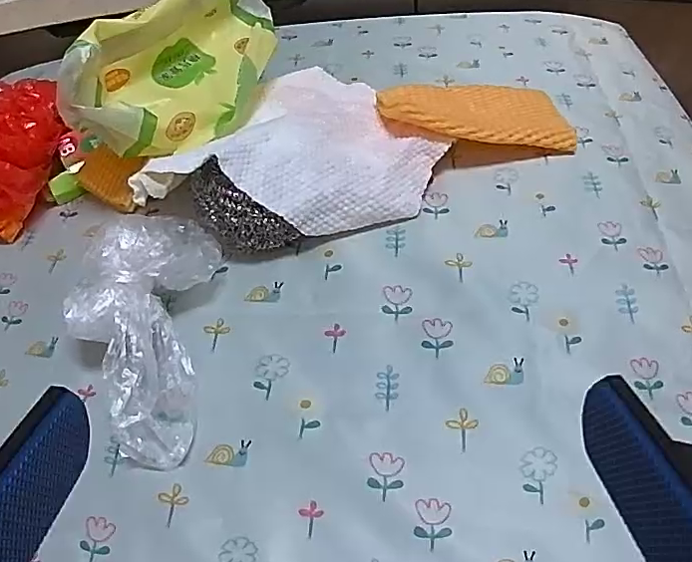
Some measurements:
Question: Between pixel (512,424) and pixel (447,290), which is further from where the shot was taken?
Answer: pixel (447,290)

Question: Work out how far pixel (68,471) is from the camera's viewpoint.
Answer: 10.1 cm

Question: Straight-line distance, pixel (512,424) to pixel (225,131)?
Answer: 23.8 cm

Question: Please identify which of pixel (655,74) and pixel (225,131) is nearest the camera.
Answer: pixel (225,131)

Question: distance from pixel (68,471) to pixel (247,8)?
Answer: 38.7 cm

